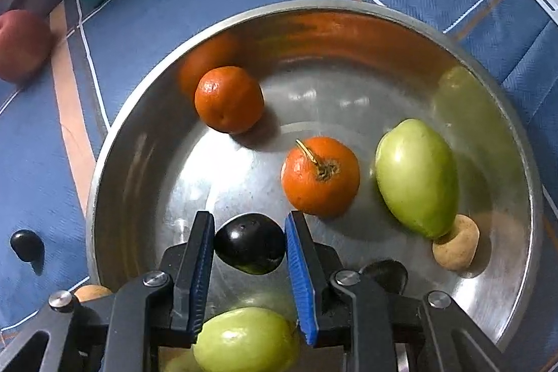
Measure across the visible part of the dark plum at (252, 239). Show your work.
Actual size ≈ 2.5 cm
Edges: (236, 270), (266, 215)
Size in pixels = √((266 - 236)² + (270 - 215)²) = 63 px
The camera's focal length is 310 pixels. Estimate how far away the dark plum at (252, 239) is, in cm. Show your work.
Distance from the camera = focal length × actual size / size in pixels = 310 × 2.5 / 63 = 12.3 cm
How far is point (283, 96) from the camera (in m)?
0.177
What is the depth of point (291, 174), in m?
0.136
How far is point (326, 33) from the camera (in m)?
0.159
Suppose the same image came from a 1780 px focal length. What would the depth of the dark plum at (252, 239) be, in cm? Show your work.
Distance from the camera = focal length × actual size / size in pixels = 1780 × 2.5 / 63 = 70.6 cm
